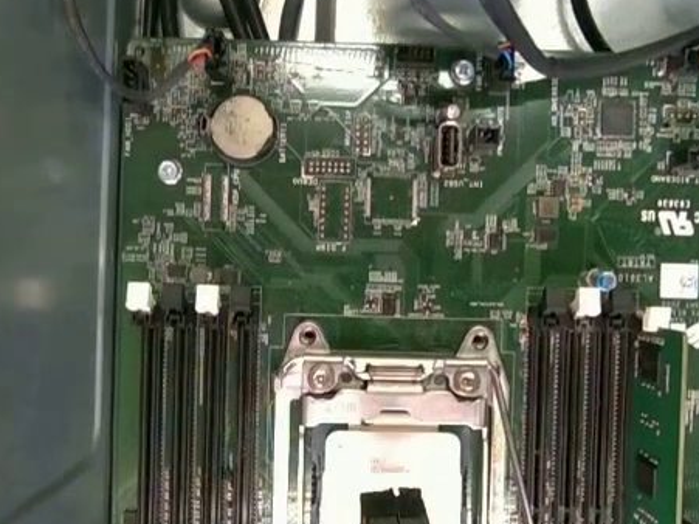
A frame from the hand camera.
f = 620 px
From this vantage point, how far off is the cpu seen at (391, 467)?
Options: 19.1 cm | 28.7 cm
19.1 cm
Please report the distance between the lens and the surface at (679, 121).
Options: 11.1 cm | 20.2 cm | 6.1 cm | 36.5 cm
20.2 cm
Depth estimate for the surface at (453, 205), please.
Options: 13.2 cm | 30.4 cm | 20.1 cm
20.1 cm
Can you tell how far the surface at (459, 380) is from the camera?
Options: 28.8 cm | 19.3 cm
19.3 cm
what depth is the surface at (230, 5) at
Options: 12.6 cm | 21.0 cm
21.0 cm
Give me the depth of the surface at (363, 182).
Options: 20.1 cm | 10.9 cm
20.1 cm
